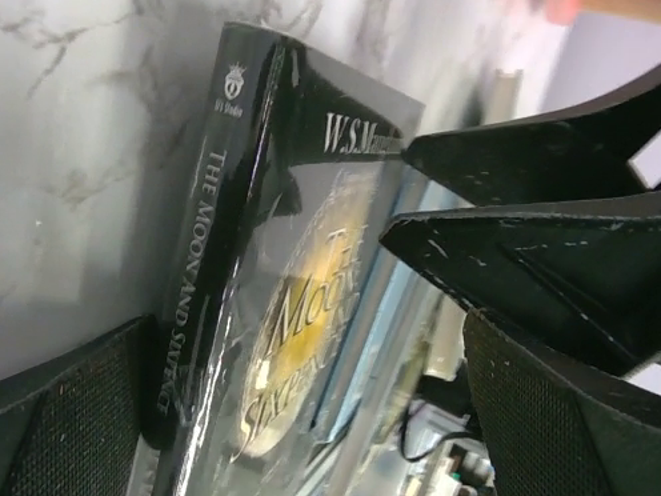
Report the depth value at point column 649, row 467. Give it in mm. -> About 64 mm from the camera.
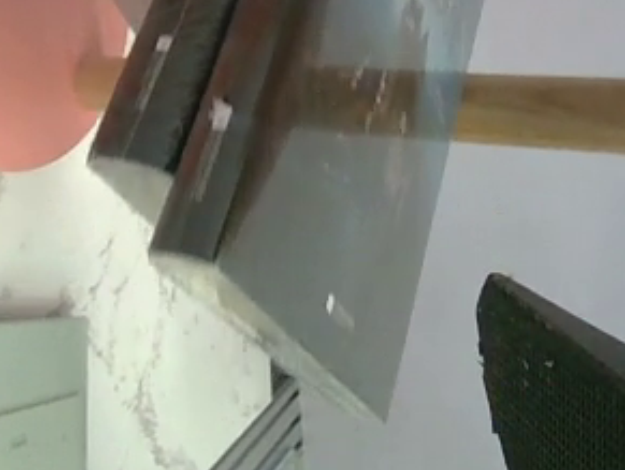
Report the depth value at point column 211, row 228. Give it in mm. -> About 178 mm from the camera.
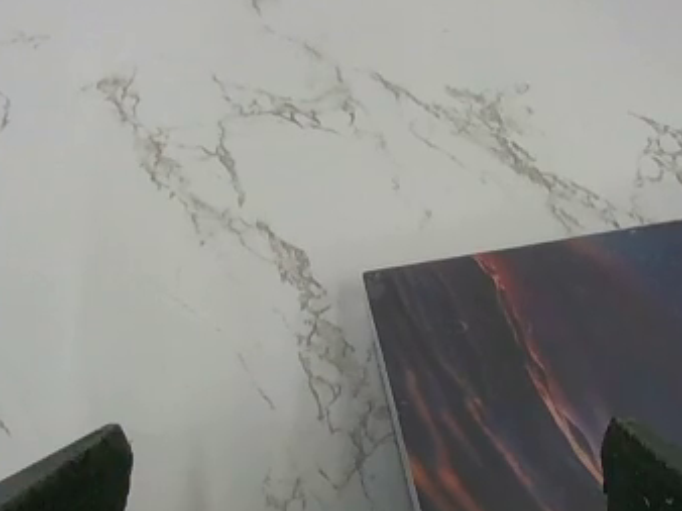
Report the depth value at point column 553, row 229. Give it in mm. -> About 271 mm from the camera.
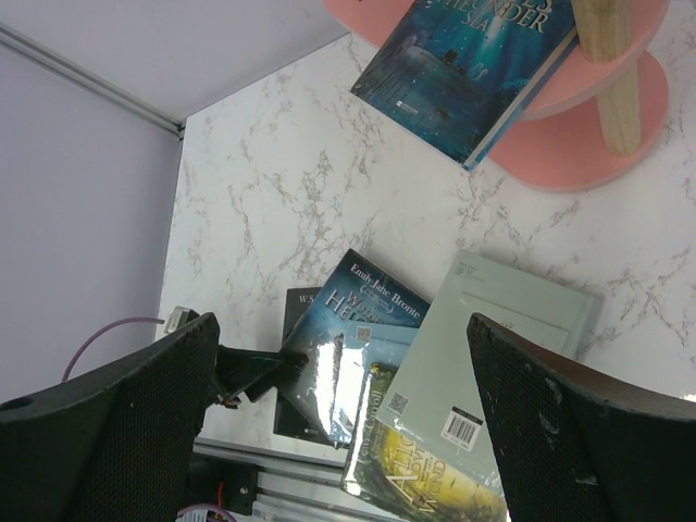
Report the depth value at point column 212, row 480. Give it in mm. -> About 653 mm from the camera.
